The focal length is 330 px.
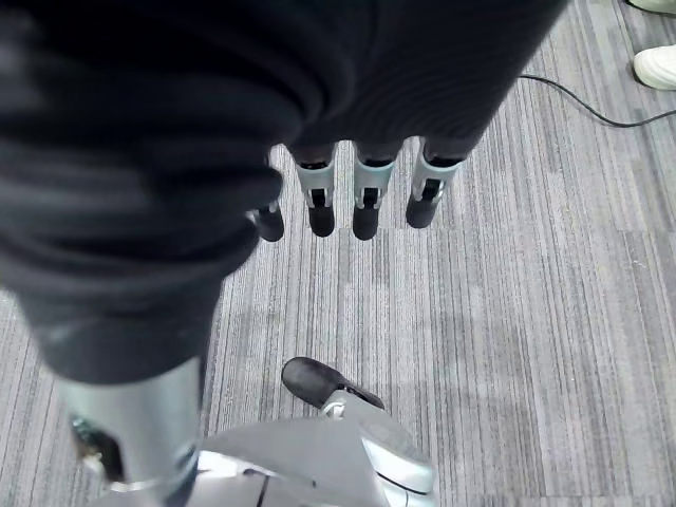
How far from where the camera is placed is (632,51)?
787 millimetres

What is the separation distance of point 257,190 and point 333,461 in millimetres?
245

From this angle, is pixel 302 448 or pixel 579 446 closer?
pixel 302 448

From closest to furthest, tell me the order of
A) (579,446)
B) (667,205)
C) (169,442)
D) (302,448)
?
(169,442) < (302,448) < (579,446) < (667,205)

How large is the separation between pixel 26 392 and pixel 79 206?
2.622 ft

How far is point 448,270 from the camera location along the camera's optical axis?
2.163 ft

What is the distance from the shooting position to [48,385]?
61.7 centimetres

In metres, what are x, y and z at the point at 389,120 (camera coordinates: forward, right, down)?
(0.090, 0.019, -0.041)

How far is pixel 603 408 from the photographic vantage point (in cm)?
59.0

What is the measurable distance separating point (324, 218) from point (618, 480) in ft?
2.40

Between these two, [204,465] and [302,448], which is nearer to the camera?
[204,465]

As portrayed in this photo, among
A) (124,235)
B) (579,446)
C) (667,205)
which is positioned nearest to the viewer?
(124,235)

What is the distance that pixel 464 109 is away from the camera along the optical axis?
0.285 feet

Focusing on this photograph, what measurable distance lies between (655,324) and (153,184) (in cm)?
88.0

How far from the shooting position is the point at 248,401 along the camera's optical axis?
612 millimetres

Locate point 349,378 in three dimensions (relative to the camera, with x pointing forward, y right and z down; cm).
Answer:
(61.1, 5.2, 19.7)

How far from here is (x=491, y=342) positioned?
62.1 centimetres

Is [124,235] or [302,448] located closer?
[124,235]

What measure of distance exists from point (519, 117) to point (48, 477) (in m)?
1.18

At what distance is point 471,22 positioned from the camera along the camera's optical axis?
0.06 metres

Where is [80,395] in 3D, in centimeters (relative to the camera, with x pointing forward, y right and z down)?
(6.6, -4.7, 2.5)

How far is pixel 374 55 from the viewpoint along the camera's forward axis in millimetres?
67

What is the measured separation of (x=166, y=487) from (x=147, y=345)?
4.6 centimetres
